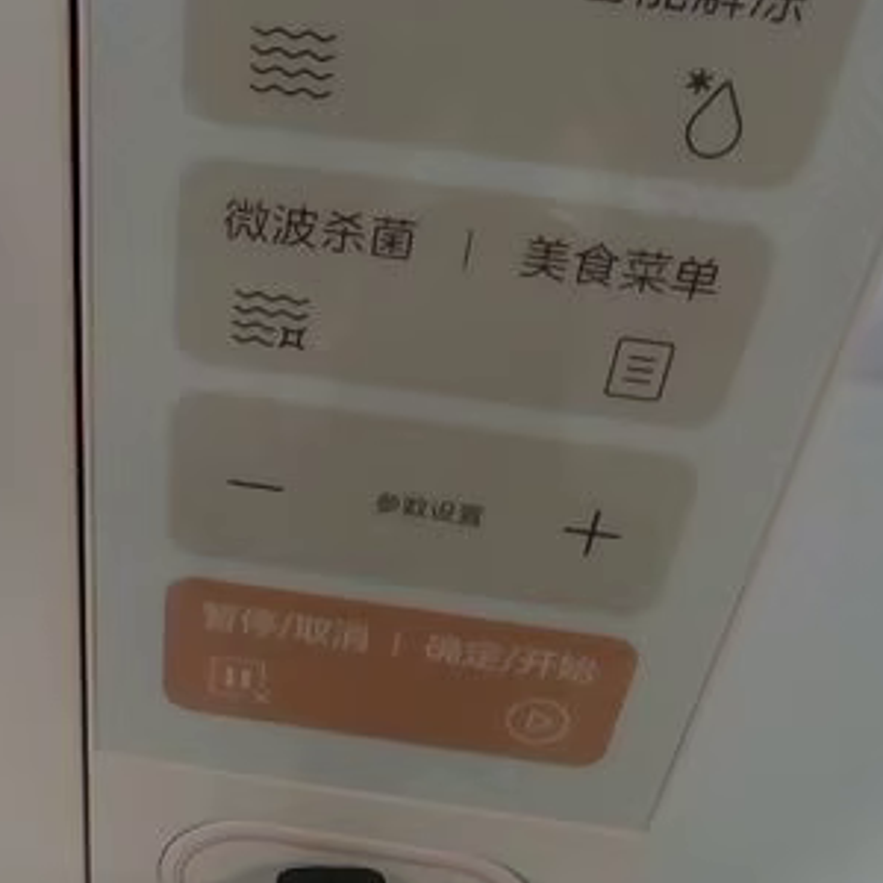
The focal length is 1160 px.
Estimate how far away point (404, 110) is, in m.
0.108
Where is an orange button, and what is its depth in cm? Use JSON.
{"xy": [263, 654], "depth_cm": 14.9}
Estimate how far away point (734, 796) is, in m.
0.254
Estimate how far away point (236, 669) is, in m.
0.151
